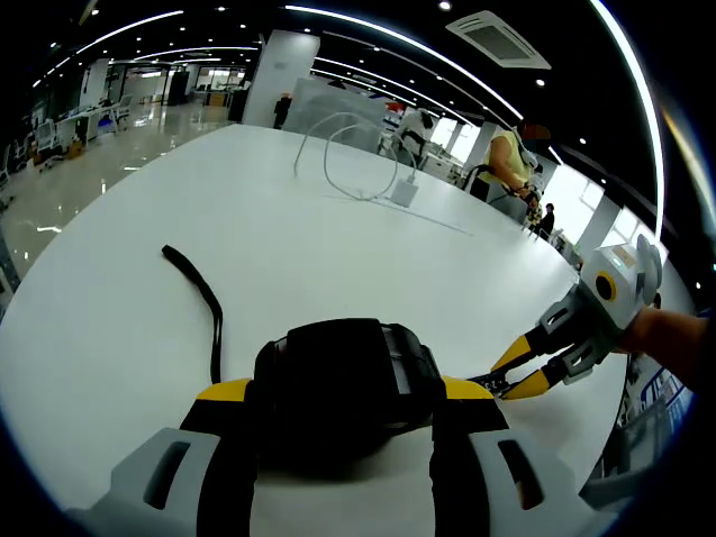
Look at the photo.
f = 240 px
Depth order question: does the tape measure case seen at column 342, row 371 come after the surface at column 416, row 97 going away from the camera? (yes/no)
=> No
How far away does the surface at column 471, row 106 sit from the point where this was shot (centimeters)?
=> About 470.2 cm from the camera.
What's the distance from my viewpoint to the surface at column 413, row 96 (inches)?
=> The depth is 205.4 in.
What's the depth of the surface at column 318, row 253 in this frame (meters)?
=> Looks like 0.274 m.
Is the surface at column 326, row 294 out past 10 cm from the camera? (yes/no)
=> Yes
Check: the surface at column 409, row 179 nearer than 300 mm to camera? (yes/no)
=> No
